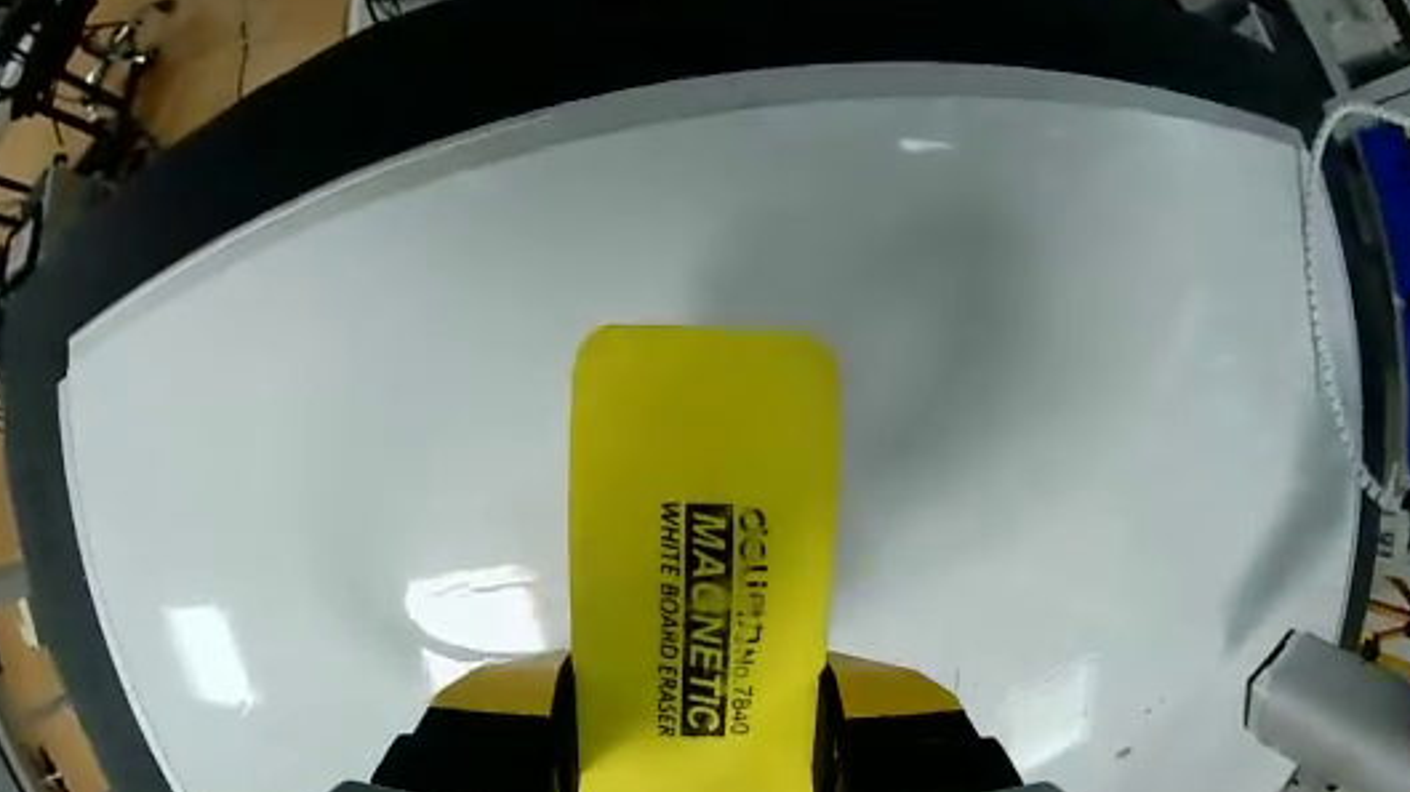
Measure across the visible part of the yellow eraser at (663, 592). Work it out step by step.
True span: about 4.3 cm
Endpoints: (571, 592), (830, 592)
Span in pixels = 830 - 571 = 259 px
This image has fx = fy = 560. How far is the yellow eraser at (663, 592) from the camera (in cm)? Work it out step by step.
Depth = focal length * true span / span in pixels = 560 * 4.3 / 259 = 9.3 cm
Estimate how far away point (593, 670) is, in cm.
8.8
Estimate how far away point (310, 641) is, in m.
0.18
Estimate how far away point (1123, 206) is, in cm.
18.2
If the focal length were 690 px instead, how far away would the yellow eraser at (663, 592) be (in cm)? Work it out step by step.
Depth = focal length * true span / span in pixels = 690 * 4.3 / 259 = 11.5 cm
